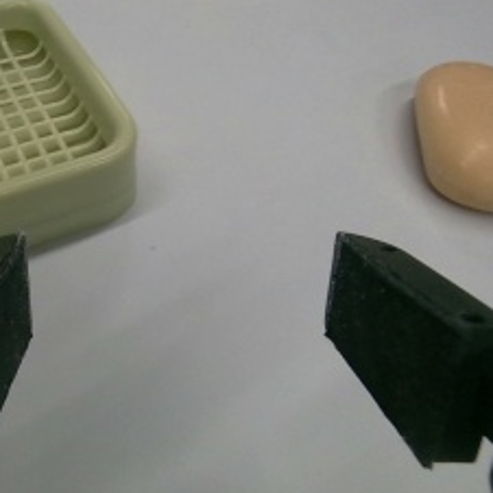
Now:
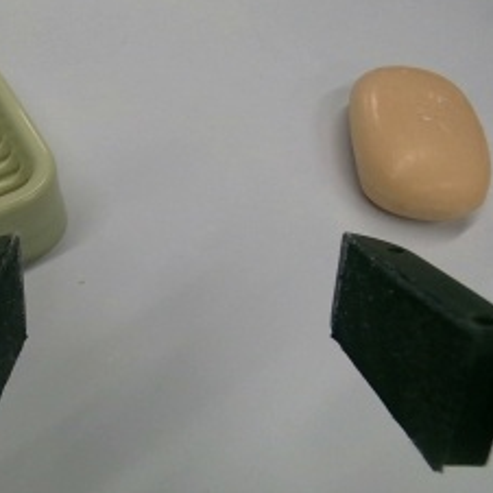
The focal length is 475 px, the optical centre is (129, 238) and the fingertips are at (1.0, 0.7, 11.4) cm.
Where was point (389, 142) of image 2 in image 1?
[458, 134]
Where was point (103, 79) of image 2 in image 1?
[169, 61]
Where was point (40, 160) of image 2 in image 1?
[120, 126]
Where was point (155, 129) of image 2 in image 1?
[221, 110]
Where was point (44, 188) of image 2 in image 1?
[123, 153]
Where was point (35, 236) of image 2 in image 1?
[111, 199]
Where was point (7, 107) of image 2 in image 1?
[86, 75]
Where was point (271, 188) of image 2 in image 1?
[337, 173]
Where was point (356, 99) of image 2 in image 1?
[423, 92]
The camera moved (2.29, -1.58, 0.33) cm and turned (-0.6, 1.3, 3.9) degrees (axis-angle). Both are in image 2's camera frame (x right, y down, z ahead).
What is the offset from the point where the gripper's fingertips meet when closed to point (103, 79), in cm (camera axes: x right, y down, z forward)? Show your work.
Match in image 1: (169, 61)
Lens distortion: small
Without the rotation = (169, 61) rotated by (0.6, -1.3, -3.9) degrees = (146, 54)
Parallax in x = 146 − 103 = 43 px
Pixels from centre = 146 − 129 = 17 px
Depth = (focal length × move right − pixels from centre × move ahead) ÷ parallax = (475 × 2.29 − 17 × 0.33) ÷ 43 = (1087.75 − 5.61) ÷ 43 = 1082.14 ÷ 43 = 25.2 cm
Right of the camera = (x − centre x) × depth ÷ focal length = (103 − 129) × 25.2 ÷ 475 = -1.4 cm
Down from the camera = (y − centre y) × depth ÷ focal length = (79 − 238) × 25.2 ÷ 475 = -8.4 cm
From the fingertips = (right, down, depth) − fingertips = (-1.4, -8.4, 25.2) − (1.0, 0.7, 11.4) = (-2.4, -9.1, 13.8) cm
Between the fingers? no
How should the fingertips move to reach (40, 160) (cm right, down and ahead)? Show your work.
Match in image 1: (120, 126)
Lens distortion: small
Without the rotation = (120, 126) rotated by (0.6, -1.3, -3.9) degrees = (101, 122)
Parallax in x = 101 − 40 = 61 px
Pixels from centre = 101 − 129 = -28 px
Depth = (focal length × move right − pixels from centre × move ahead) ÷ parallax = (475 × 2.29 − (-28) × 0.33) ÷ 61 = (1087.75 − (-9.24)) ÷ 61 = 1096.99 ÷ 61 = 18.0 cm
Right of the camera = (x − centre x) × depth ÷ focal length = (40 − 129) × 18.0 ÷ 475 = -3.4 cm
Down from the camera = (y − centre y) × depth ÷ focal length = (160 − 238) × 18.0 ÷ 475 = -3.0 cm
From the fingertips = (right, down, depth) − fingertips = (-3.4, -3.0, 18.0) − (1.0, 0.7, 11.4) = (-4.4, -3.7, 6.6) cm
Between the fingers? no
